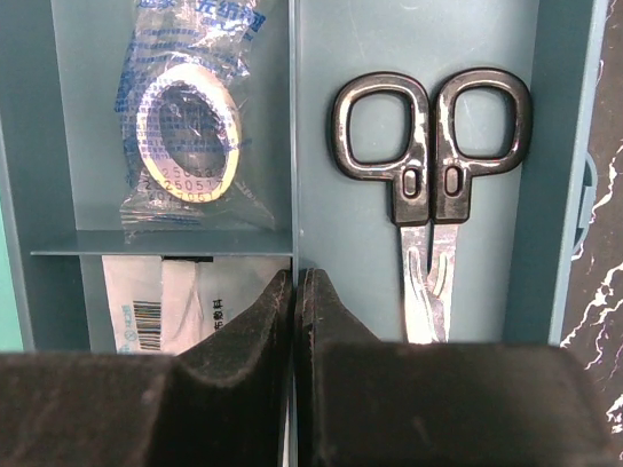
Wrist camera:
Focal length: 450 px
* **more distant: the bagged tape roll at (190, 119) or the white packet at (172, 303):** white packet
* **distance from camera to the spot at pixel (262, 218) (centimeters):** 14.1
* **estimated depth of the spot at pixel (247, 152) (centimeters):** 13.4
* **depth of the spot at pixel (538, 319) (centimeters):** 13.6
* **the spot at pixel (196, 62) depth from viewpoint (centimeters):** 12.2
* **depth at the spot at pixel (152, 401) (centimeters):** 3.3
